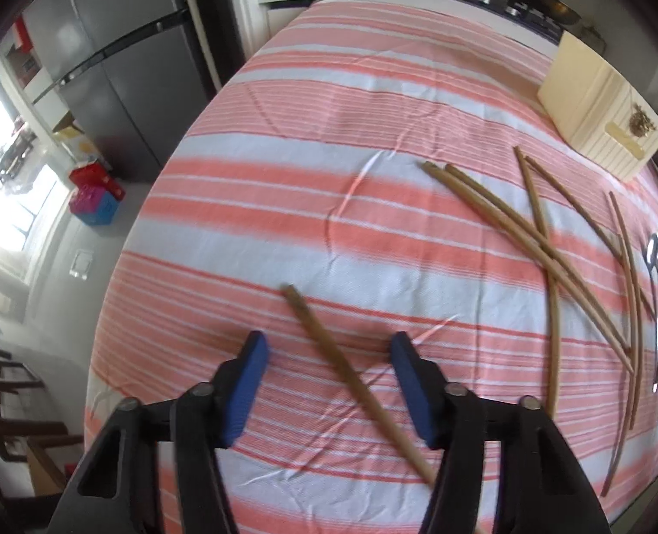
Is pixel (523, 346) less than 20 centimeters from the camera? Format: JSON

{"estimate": true}

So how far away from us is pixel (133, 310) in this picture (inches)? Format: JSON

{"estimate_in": 4.9}

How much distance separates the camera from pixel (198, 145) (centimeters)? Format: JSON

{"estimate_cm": 17.7}

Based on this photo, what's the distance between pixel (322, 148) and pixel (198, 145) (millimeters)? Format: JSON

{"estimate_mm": 100}

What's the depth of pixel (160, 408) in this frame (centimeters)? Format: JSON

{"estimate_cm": 6.8}

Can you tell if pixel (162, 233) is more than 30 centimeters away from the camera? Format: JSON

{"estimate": false}

